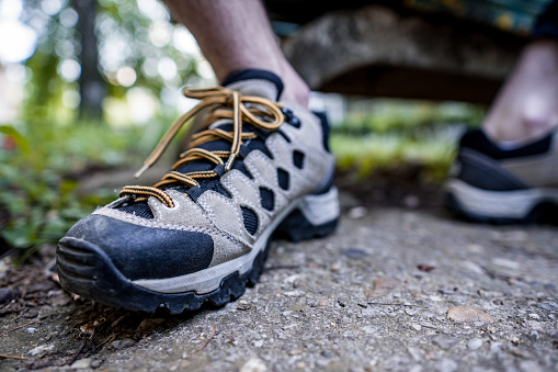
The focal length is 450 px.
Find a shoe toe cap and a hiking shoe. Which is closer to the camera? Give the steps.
Shoe toe cap: pixel (137, 248), depth ≈ 30.3 cm
Hiking shoe: pixel (208, 205), depth ≈ 35.1 cm
Comparison: 30.3 < 35.1
Answer: shoe toe cap
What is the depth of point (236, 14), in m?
0.431
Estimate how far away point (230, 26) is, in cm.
42.9
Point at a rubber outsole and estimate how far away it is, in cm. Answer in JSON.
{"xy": [134, 297], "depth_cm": 30.2}
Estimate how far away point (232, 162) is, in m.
0.386
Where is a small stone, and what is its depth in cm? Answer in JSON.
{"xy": [468, 315], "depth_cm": 32.8}
